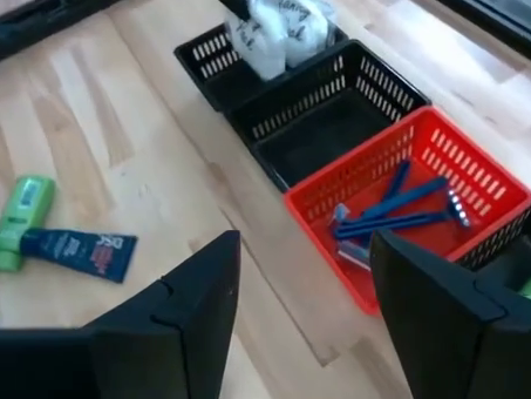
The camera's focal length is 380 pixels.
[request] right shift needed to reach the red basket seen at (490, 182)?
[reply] Yes
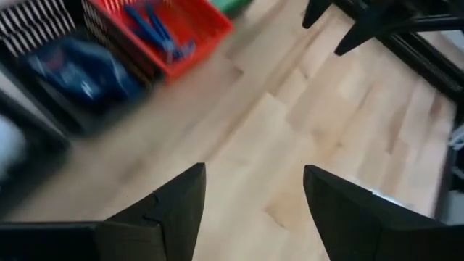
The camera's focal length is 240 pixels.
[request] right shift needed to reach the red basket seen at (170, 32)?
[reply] No
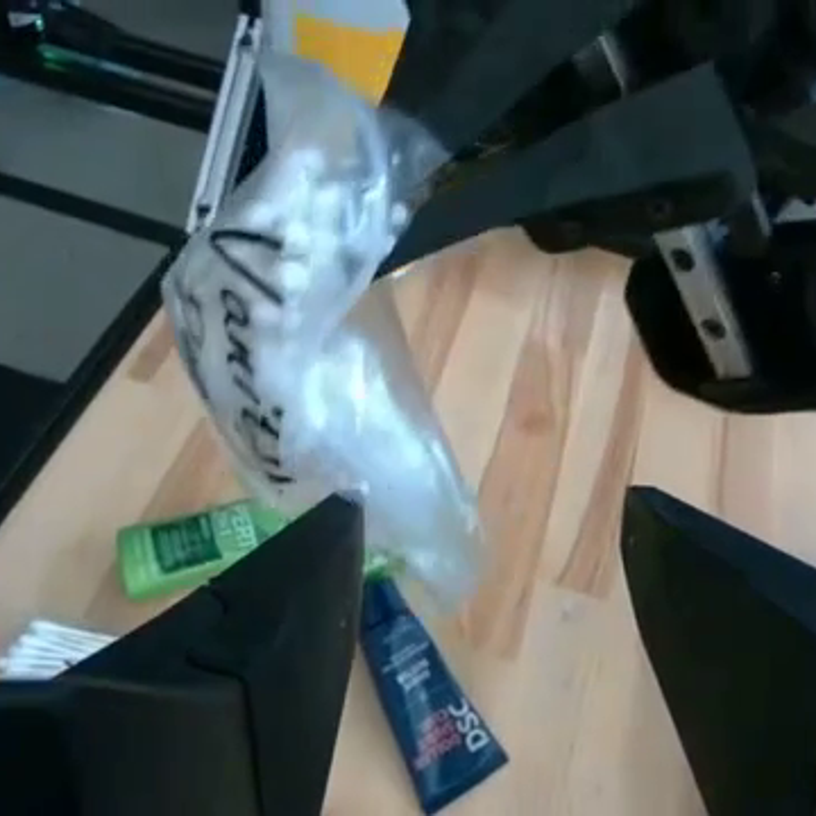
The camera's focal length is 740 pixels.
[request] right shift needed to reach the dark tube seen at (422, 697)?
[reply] No
